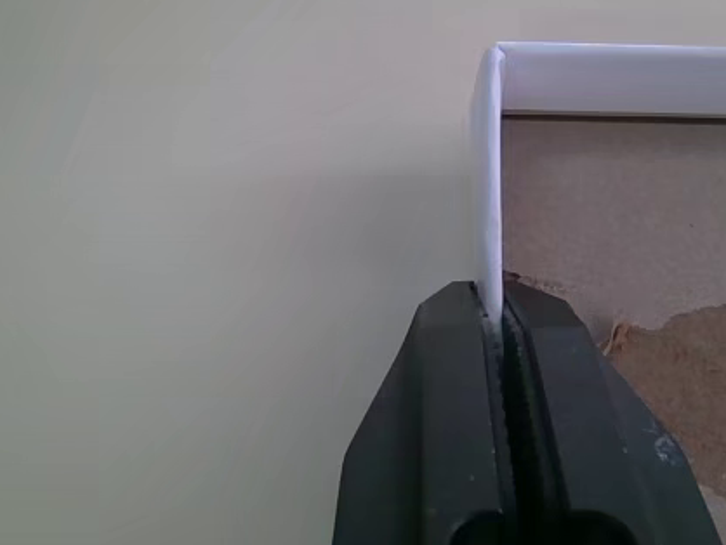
In this picture, how far from the camera is the surface at (x=650, y=117) (mm)? -> 100 millimetres
In this picture, how far from the camera is the surface at (x=627, y=367) (mm)? -> 102 millimetres
In this picture, how far from the camera is the surface at (x=547, y=92) (mm)? -> 94 millimetres
